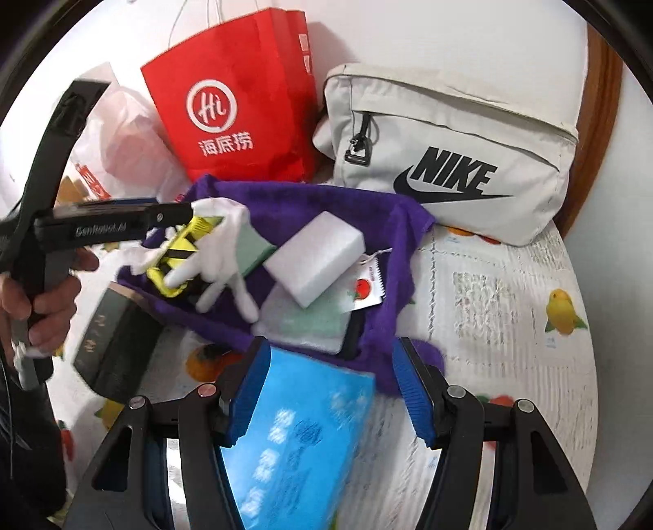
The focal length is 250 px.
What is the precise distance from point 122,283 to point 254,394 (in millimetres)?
277

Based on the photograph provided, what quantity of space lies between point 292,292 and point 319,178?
0.792 ft

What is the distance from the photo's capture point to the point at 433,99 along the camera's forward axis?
0.204 metres

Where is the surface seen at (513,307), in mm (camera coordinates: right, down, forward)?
(197, 33, 219)

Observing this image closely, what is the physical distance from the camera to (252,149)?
0.312 m

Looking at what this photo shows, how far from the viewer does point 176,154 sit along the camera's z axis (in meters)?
0.337

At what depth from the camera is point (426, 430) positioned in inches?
2.64

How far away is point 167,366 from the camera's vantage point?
0.714 feet

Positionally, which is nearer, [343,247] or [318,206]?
[343,247]

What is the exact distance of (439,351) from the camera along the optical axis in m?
0.190

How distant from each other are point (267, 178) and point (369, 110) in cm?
18.5

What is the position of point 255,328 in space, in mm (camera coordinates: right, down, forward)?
(-72, 49, 228)

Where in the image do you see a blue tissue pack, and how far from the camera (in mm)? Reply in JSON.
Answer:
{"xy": [302, 440], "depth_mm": 124}

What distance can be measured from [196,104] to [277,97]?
0.125 metres

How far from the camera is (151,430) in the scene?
53 mm

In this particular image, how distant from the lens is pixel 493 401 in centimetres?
16.8

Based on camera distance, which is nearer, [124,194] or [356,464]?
[356,464]

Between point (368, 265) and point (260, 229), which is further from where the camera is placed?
point (260, 229)
